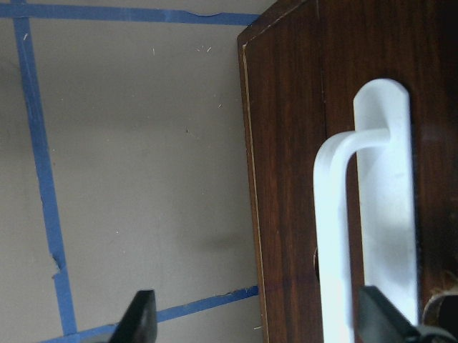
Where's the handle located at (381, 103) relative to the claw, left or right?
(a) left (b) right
b
